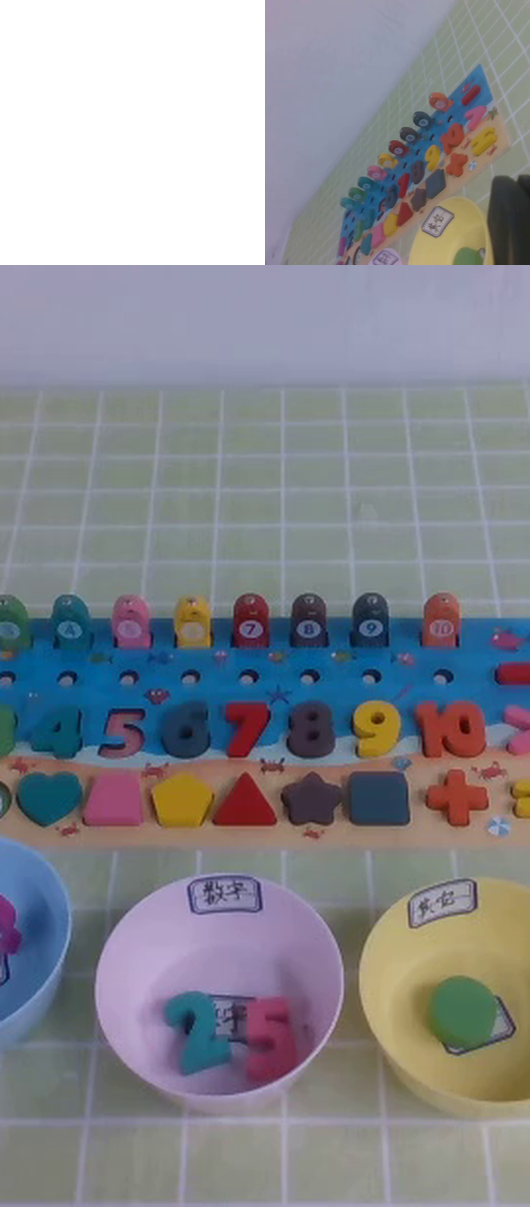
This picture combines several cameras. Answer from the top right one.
- d(the yellow bowl seen at x=434, y=249, the spot at x=342, y=11): 576 millimeters
- more distant: the spot at x=465, y=240 or the spot at x=458, y=23: the spot at x=458, y=23
- range to the yellow bowl seen at x=434, y=249: 383 millimeters
- distance from the spot at x=434, y=42 to the spot at x=458, y=23: 87 millimeters
